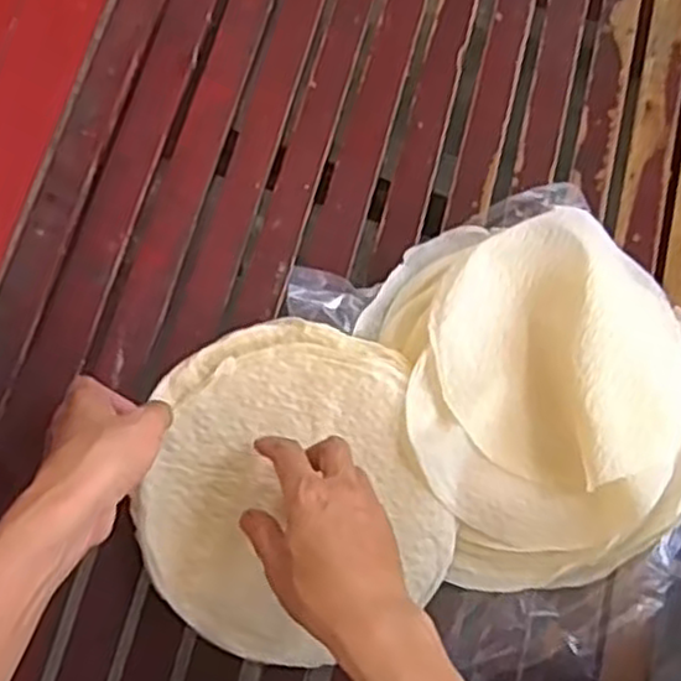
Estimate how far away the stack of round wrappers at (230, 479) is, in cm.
55.4
